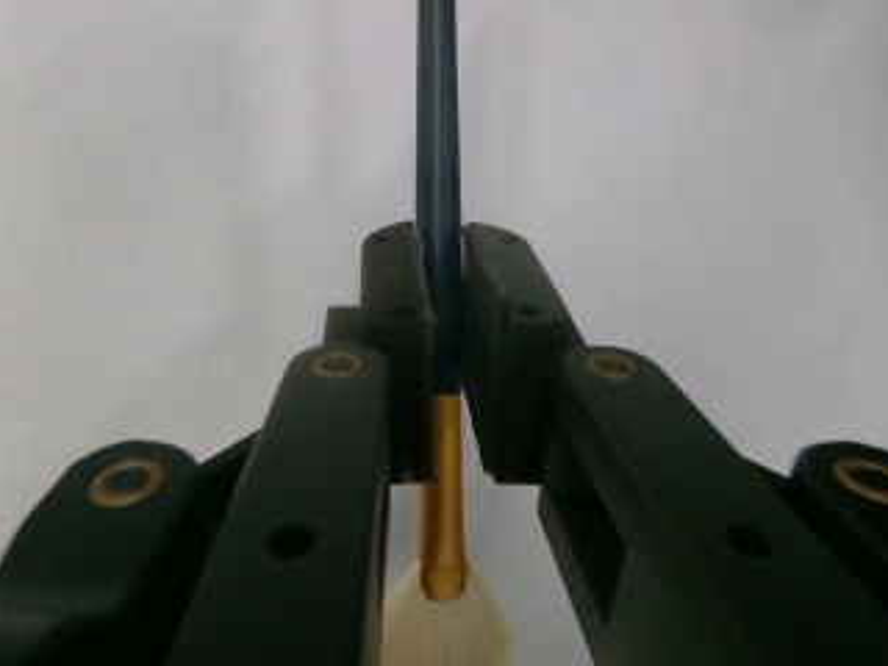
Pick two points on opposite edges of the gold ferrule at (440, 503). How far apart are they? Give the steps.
Actual size ≈ 3.4 cm
Opposite edges: (435, 398), (445, 597)
Size in pixels = √((445 - 435)² + (597 - 398)²) = 199 px
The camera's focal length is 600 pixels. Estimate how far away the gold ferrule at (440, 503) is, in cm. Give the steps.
Distance from the camera = focal length · actual size / size in pixels = 600 · 3.4 / 199 = 10.3 cm
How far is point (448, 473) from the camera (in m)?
0.101
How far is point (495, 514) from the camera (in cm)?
14.8
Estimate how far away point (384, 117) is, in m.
0.164
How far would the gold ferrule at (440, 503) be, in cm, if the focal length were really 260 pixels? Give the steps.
Distance from the camera = focal length · actual size / size in pixels = 260 · 3.4 / 199 = 4.4 cm
